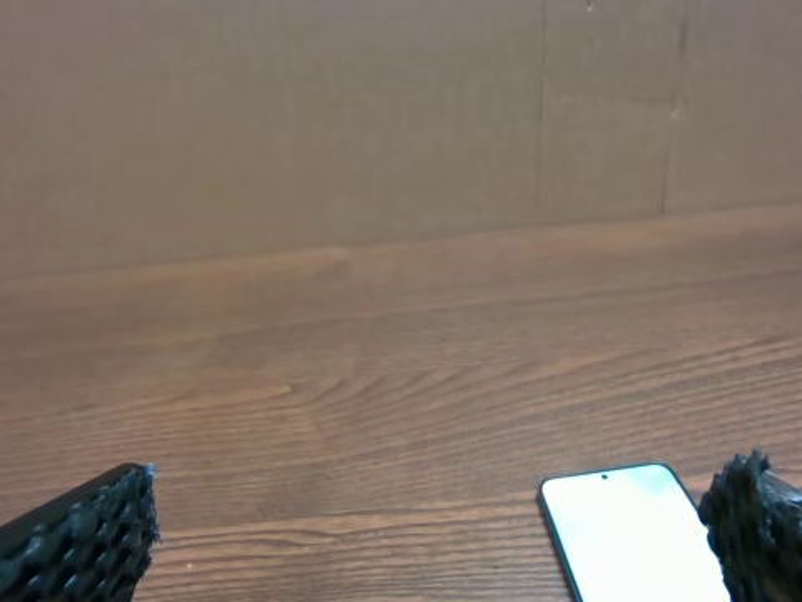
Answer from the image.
(1) I need to point straight at the phone at [627, 529]. How much left/right, how much up/down?
A) left: 106 mm and up: 148 mm
B) left: 106 mm and down: 148 mm
C) right: 106 mm and down: 148 mm
D) right: 106 mm and up: 148 mm
Solution: C) right: 106 mm and down: 148 mm
(2) How far forward until the jaws are level with the phone at [627, 529]?
A) 57 mm
B) 122 mm
C) 263 mm
D) 26 mm
Solution: B) 122 mm
